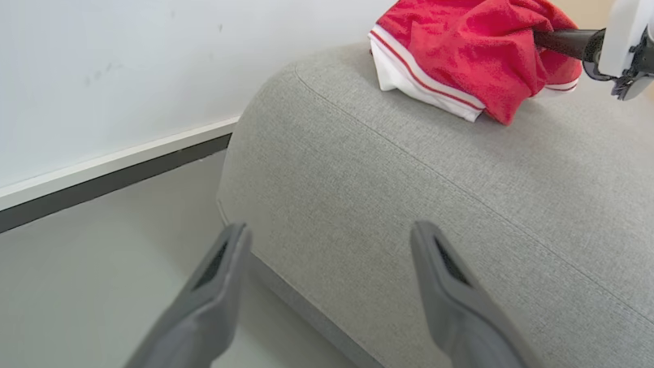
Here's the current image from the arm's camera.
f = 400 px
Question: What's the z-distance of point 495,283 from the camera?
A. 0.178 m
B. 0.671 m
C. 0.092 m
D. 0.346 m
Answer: D. 0.346 m

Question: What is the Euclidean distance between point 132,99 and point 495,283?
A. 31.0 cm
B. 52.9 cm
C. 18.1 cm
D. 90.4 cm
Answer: B. 52.9 cm

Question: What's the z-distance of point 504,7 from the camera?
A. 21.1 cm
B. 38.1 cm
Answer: B. 38.1 cm

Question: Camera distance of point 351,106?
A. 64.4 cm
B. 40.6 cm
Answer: B. 40.6 cm

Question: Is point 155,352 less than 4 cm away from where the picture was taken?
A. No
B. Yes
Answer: A. No

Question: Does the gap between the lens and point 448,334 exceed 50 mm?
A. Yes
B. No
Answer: A. Yes

